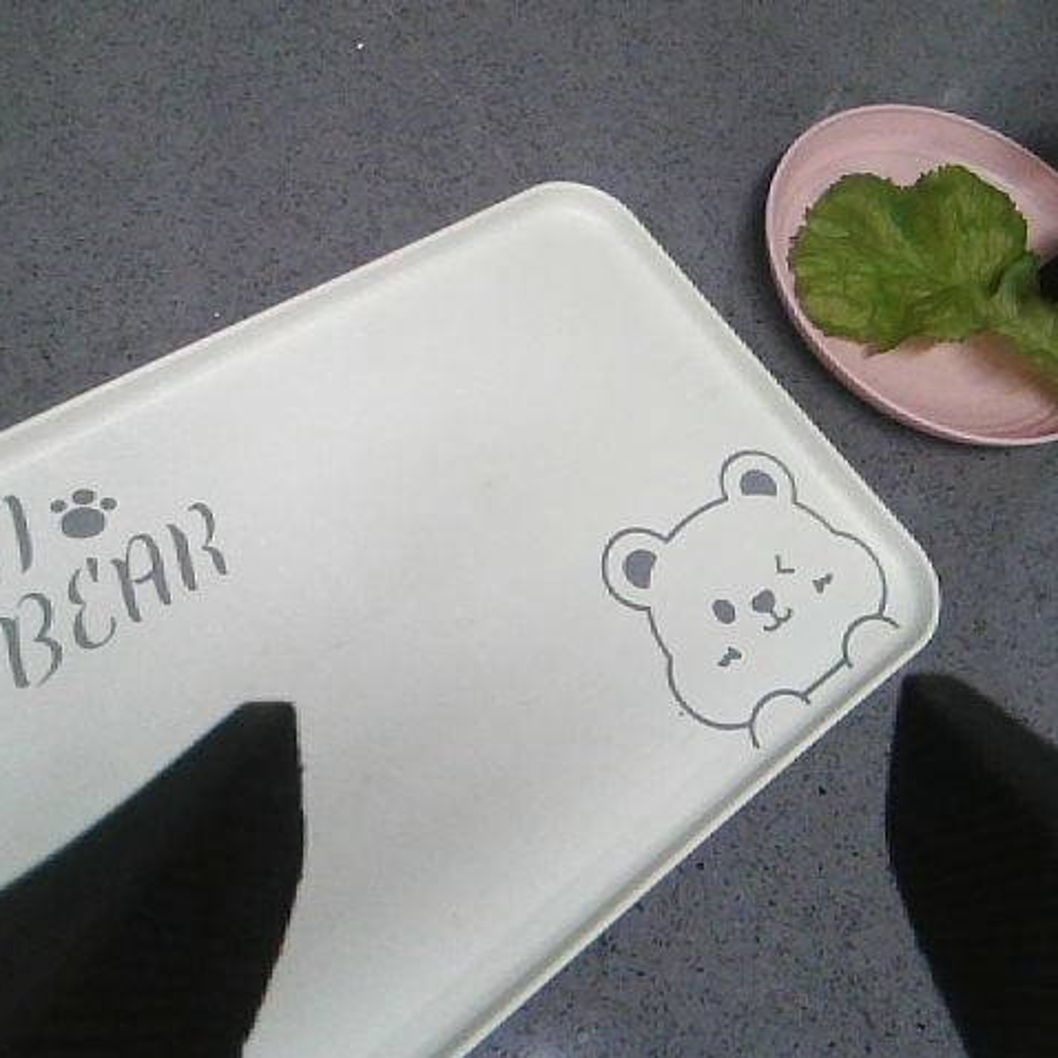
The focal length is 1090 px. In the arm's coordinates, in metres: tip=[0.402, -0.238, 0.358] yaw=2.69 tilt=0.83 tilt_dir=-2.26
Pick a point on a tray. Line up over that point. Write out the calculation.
Tray: at (479, 503)
Spot straight below the gripper: (366, 910)
Gap right in the picture ≈ 0.033 m
Gap up in the picture ≈ 0.154 m
Picture right, in the arm's axes = (cos(yaw), sin(yaw)) = (cos(2.69), sin(2.69)) = (-0.900, 0.436)
Picture up, in the arm's axes = (-sin(yaw), cos(yaw)) = (-0.436, -0.900)
Move = gap right × picture right + gap up × picture up = 0.033 × (-0.900, 0.436) + 0.154 × (-0.436, -0.900) = (-0.097, -0.124) m
Goal = tip + move = (0.402, -0.238) + (-0.097, -0.124) = (0.305, -0.362) m
Length of the move = √((-0.097)² + (-0.124)²) = 0.157 m
Lined up before the move (within 0.02 m)? 0.157 ≥ 0.02, so no
